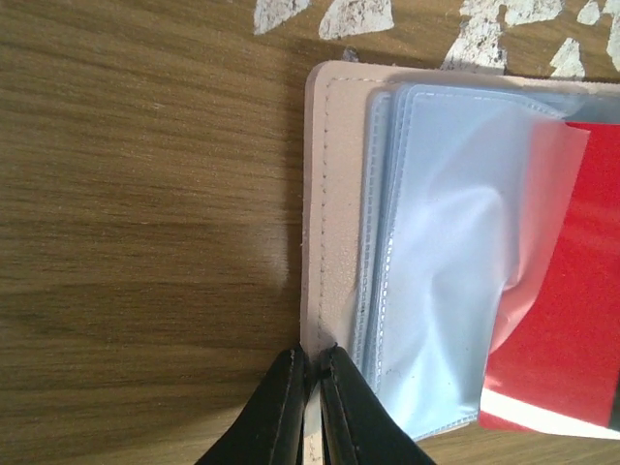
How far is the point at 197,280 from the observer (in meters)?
0.081

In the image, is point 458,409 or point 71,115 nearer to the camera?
point 71,115

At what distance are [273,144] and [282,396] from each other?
0.049 meters

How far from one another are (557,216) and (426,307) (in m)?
0.048

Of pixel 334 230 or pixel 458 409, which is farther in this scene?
pixel 458 409

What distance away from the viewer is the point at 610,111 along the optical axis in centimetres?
10.8

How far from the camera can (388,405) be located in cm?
10.8

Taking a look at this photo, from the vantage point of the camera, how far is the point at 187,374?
3.42 inches

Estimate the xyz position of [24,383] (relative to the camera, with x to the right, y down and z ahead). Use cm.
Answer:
(-5.6, 2.9, 7.5)

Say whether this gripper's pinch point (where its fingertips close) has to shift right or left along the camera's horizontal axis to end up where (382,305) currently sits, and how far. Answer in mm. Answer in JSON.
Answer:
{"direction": "right", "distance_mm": 18}

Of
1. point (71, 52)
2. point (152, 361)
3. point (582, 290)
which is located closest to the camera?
point (71, 52)

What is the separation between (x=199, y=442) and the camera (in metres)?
0.093

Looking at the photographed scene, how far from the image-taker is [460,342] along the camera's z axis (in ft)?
0.365

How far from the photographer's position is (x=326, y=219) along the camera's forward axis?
0.286 feet

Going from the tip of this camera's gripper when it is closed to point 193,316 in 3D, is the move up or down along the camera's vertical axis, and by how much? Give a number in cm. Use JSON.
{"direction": "up", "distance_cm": 1.7}

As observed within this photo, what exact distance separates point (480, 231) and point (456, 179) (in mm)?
18

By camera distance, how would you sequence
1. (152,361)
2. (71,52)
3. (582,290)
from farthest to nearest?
(582,290), (152,361), (71,52)

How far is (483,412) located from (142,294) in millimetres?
110

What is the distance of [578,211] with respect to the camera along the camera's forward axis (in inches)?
4.32

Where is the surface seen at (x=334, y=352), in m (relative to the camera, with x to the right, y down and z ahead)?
(0.006, 0.027, 0.089)

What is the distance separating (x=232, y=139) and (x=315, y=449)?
86 mm

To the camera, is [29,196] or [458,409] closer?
[29,196]

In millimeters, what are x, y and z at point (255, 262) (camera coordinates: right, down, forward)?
(-12, 6, 85)

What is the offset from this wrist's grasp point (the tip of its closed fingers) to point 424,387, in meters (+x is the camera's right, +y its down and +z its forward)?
(0.034, 0.011, 0.016)

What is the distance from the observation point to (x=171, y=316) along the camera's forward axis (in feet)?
0.267

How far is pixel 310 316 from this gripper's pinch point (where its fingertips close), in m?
0.015

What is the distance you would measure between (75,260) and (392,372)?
0.083m
